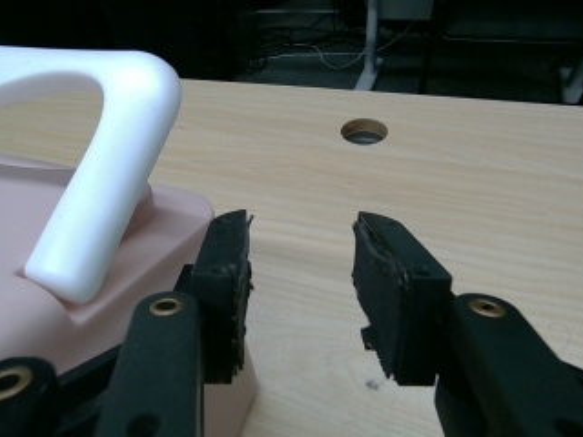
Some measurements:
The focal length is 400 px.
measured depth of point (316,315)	11 inches
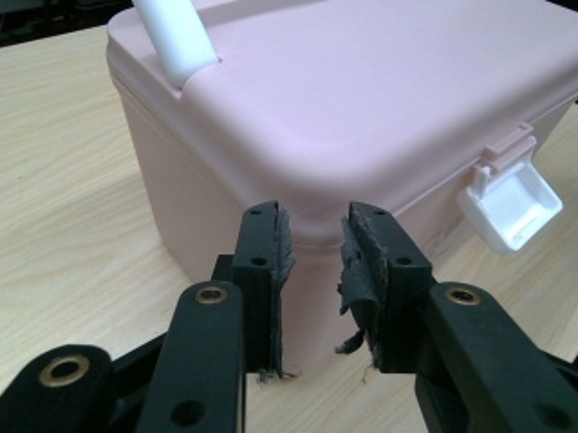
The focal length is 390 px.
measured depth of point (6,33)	61 inches
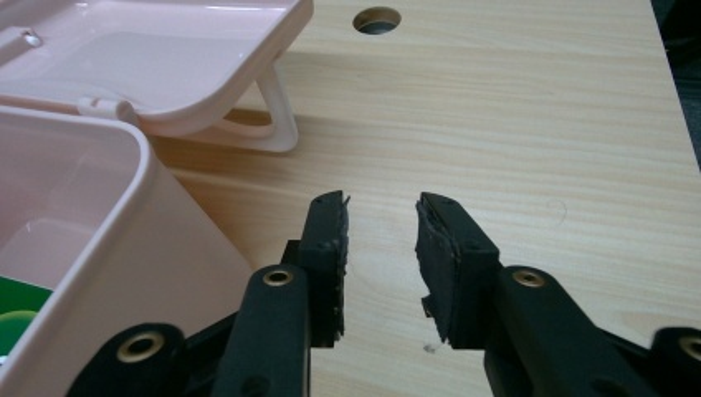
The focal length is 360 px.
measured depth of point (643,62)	11 inches
